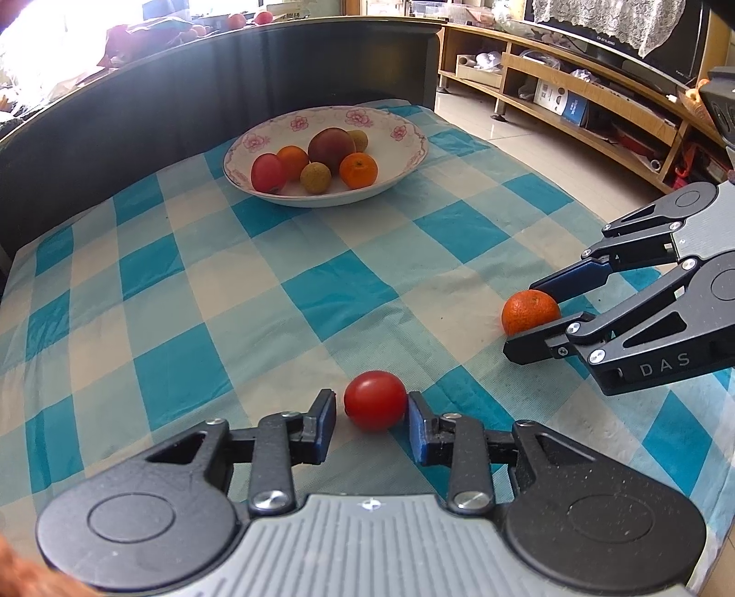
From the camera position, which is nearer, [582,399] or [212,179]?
[582,399]

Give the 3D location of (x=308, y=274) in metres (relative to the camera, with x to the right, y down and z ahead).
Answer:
(-0.040, -0.028, 0.216)

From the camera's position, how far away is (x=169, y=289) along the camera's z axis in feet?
0.680

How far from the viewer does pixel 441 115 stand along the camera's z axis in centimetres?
113.6

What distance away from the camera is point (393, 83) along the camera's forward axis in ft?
1.239

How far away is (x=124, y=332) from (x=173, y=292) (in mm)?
45

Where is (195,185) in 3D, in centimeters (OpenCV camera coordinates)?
(-16.8, -12.9, 28.1)

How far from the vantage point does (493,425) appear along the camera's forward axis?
15.5 centimetres

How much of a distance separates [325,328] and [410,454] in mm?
84

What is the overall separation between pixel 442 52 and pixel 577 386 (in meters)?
1.629

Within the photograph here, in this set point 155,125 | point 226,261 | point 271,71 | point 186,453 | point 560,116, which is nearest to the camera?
point 186,453

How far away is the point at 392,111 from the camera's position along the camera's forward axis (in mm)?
355

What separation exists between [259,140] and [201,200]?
84mm

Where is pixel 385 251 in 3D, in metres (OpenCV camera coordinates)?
(0.010, -0.045, 0.228)

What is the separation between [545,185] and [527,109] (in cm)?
98.4

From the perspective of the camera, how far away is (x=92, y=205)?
10.43 inches

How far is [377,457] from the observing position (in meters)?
0.149

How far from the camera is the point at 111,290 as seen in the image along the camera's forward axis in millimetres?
205

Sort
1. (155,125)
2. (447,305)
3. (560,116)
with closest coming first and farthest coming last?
1. (447,305)
2. (155,125)
3. (560,116)

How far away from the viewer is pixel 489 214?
0.254 metres

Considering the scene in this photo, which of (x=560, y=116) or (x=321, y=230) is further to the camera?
(x=560, y=116)

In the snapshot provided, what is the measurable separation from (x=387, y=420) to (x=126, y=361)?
0.537ft
